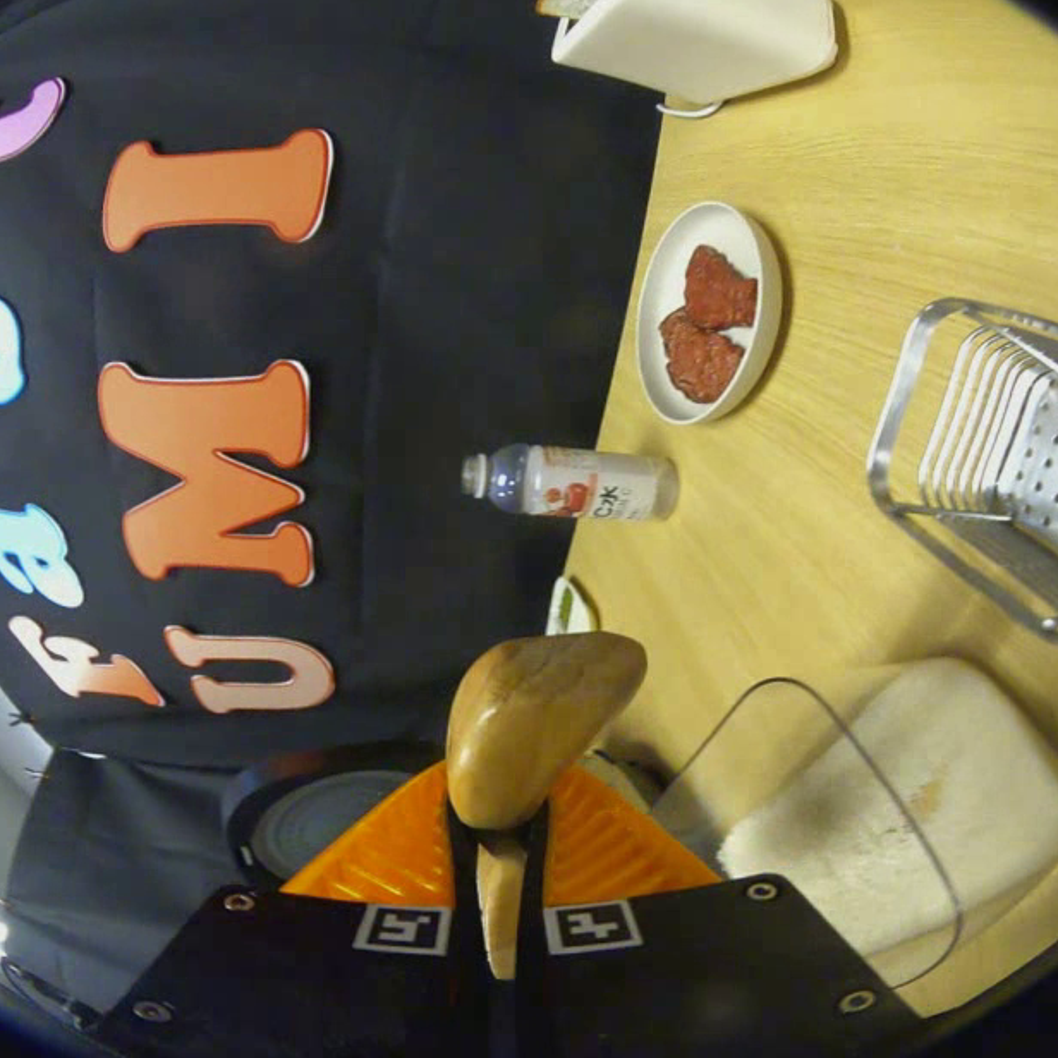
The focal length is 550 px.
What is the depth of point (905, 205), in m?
0.186
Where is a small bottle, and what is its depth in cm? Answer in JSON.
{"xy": [574, 485], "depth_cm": 43.8}
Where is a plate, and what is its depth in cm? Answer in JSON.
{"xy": [667, 292], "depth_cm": 45.5}
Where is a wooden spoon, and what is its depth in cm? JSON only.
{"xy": [531, 722], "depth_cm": 9.5}
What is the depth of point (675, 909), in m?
0.061
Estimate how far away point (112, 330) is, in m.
0.541
